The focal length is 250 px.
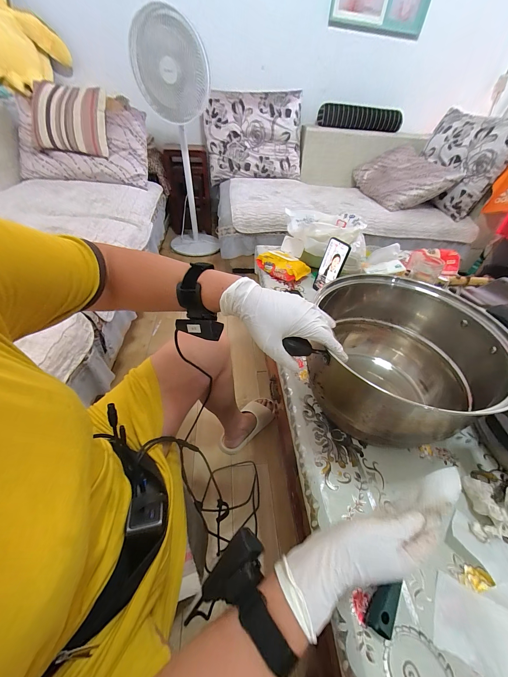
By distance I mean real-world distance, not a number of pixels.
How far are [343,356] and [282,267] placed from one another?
1.701ft

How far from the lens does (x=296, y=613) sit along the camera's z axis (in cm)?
20.6

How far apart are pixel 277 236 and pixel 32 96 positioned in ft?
4.72

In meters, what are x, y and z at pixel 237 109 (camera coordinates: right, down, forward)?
(-0.082, -1.287, 1.538)

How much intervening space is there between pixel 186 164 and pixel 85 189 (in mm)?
610

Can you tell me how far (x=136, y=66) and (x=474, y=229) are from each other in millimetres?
2037

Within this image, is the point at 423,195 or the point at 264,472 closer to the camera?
the point at 264,472

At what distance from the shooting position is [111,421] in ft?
1.12

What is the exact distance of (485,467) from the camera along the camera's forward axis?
1.309 ft

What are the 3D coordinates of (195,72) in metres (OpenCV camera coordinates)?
(-0.251, -1.189, 1.243)

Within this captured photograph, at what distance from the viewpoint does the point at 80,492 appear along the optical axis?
235mm

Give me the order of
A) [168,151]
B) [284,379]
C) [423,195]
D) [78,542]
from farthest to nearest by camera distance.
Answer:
[168,151] → [423,195] → [284,379] → [78,542]

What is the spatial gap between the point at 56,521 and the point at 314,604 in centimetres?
23.5

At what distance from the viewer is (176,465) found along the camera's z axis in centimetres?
55.4

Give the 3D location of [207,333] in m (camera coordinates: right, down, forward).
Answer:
(-0.065, -0.003, 0.373)

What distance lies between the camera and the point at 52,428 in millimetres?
236

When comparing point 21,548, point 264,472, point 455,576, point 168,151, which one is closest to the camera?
point 21,548

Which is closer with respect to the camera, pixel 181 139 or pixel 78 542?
pixel 78 542

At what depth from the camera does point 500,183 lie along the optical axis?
144.5 cm

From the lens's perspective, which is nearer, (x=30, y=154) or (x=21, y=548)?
(x=21, y=548)

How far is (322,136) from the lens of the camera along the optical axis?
71.10 inches

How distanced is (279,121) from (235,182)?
0.44 meters

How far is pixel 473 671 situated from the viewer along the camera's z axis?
23.6 cm
